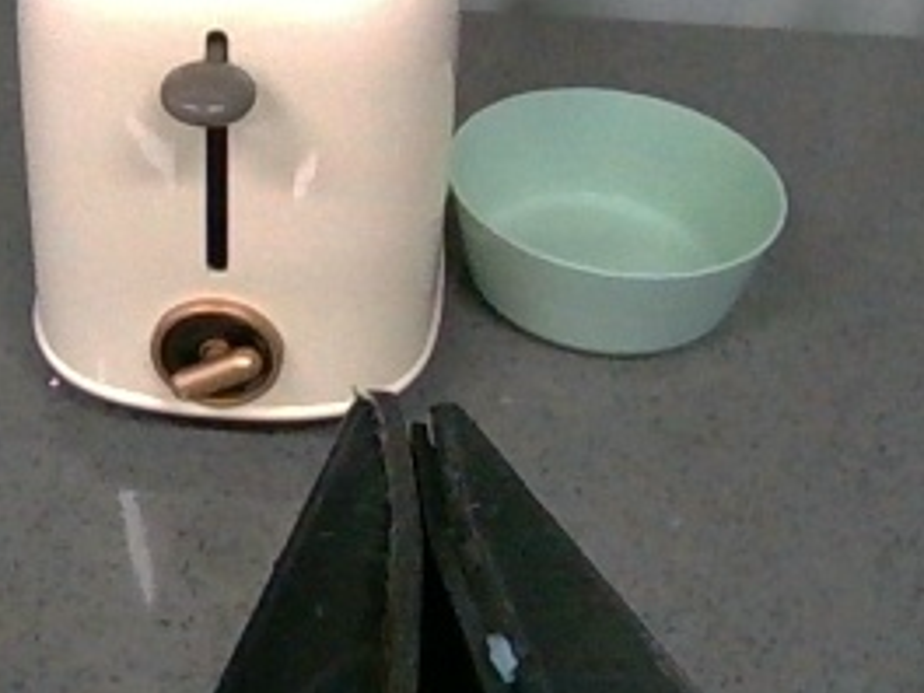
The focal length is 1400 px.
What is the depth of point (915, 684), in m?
0.369
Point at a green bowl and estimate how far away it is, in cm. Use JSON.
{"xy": [617, 215], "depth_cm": 55.4}
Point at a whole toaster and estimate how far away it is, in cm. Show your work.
Pixel: (239, 64)
Edges: (22, 84), (453, 84)
Apparent size = 453 − 22 = 431 px
Actual size ≈ 12.3 cm
Distance = focal length × actual size ÷ apparent size = 1400 × 12.3 ÷ 431 = 40.0 cm
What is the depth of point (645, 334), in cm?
46.9
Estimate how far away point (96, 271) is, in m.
0.415
